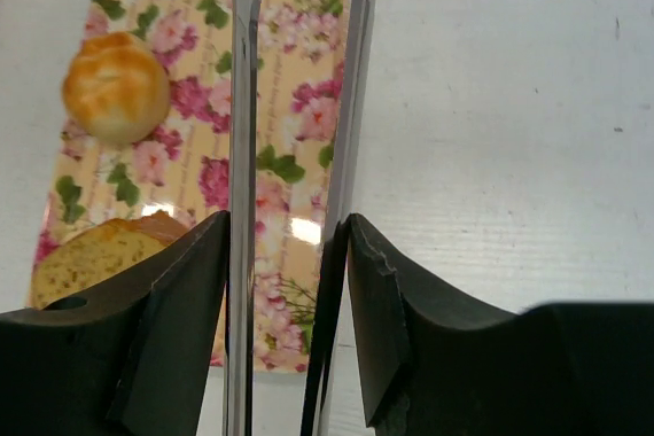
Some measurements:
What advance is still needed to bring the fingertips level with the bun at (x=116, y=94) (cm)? 14.7 centimeters
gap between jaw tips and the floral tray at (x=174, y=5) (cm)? 28.1 centimeters
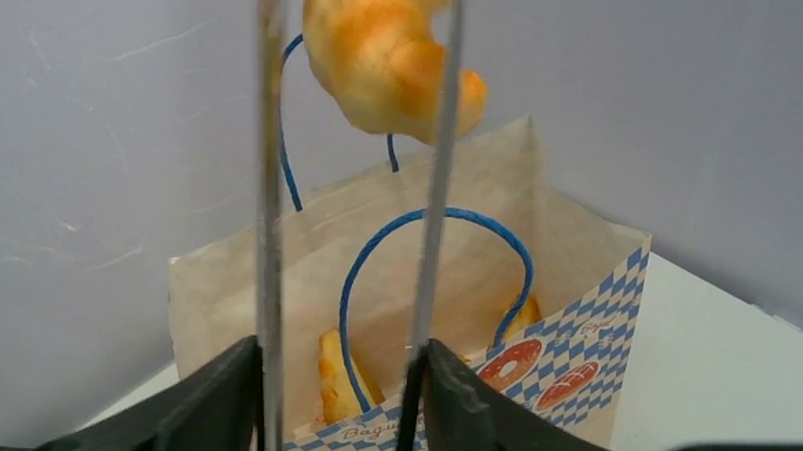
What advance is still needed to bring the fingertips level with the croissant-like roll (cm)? 9.2 centimeters
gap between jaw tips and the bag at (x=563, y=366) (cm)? 22.3 centimeters
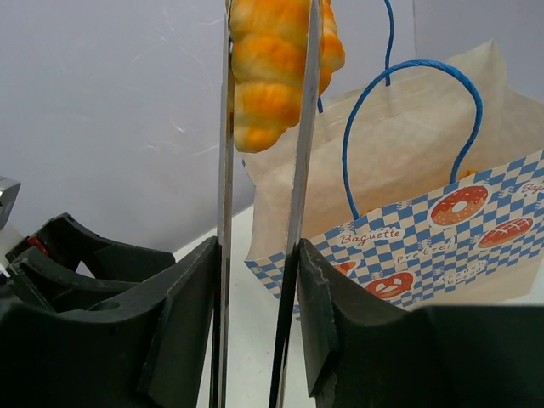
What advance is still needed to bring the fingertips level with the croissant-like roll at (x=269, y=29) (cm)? 6.4 centimeters
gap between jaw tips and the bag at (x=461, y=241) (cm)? 22.7 centimeters
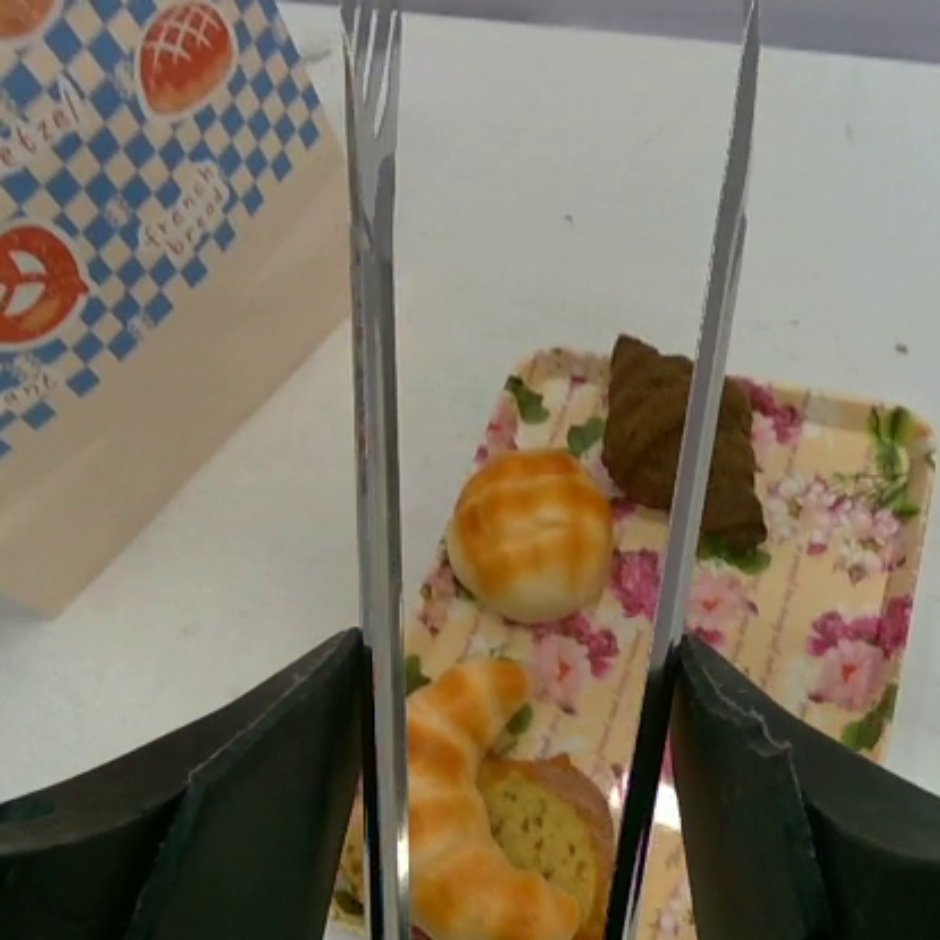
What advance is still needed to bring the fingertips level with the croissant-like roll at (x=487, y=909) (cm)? 2.0 centimeters
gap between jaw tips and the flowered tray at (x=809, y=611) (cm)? 27.5 centimeters
